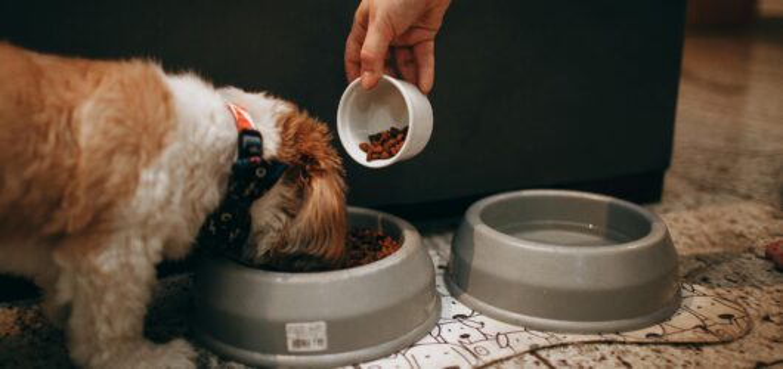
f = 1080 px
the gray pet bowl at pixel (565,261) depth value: 933 mm
